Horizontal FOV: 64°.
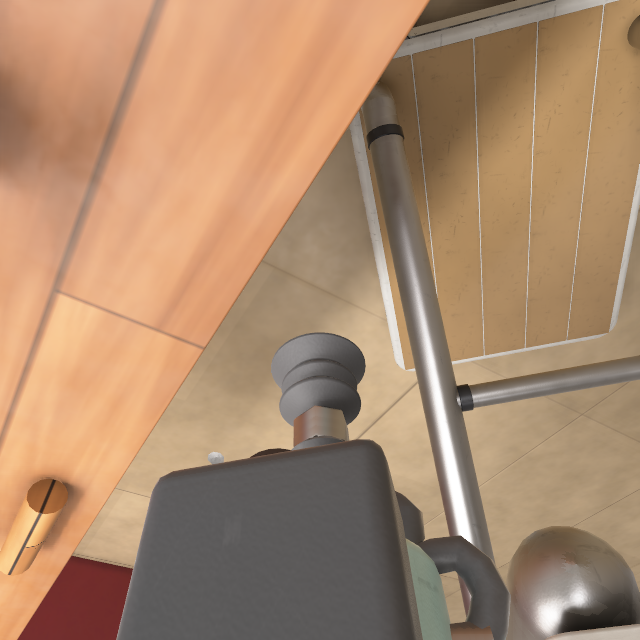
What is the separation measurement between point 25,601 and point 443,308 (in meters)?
0.887

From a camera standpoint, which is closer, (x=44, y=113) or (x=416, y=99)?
(x=44, y=113)

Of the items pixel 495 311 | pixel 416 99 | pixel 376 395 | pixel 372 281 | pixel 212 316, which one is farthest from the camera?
pixel 376 395

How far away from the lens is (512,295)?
3.635ft

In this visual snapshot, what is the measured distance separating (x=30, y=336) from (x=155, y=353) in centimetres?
8.1

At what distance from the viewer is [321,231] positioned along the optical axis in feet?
3.777

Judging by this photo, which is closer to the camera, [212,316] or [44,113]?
[44,113]

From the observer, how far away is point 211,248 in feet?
0.983

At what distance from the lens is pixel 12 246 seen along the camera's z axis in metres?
0.294

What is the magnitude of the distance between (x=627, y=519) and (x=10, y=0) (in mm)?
2473

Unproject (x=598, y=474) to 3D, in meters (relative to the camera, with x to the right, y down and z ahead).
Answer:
(1.000, 0.555, 1.832)

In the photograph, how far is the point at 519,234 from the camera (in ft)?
3.311

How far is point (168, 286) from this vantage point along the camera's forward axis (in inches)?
12.45

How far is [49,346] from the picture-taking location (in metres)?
0.345

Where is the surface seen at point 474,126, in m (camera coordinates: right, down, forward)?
(0.263, -0.329, 0.868)

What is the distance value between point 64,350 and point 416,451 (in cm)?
150.5

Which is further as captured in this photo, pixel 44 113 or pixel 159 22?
pixel 44 113

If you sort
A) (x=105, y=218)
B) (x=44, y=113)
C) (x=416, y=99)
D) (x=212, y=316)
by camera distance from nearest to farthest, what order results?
(x=44, y=113) < (x=105, y=218) < (x=212, y=316) < (x=416, y=99)

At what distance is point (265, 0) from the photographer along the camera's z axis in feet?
0.723

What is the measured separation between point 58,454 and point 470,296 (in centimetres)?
88.8

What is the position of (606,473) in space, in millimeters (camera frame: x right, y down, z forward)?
(1028, 551, 1830)

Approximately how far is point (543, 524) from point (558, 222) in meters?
1.530

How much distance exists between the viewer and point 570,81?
826 millimetres
